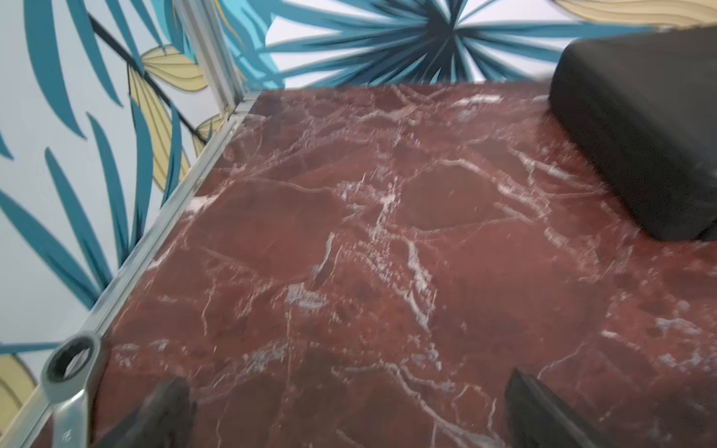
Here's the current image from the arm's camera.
| distance from camera to the surface at 286,308 | 23.7 centimeters |
| the surface at 135,80 z-depth | 33.9 centimeters |
| distance between the surface at 286,308 and the surface at 699,144 | 27.9 centimeters |
| depth difference (the surface at 193,72 farther than the surface at 699,144) | 22.2 centimeters |
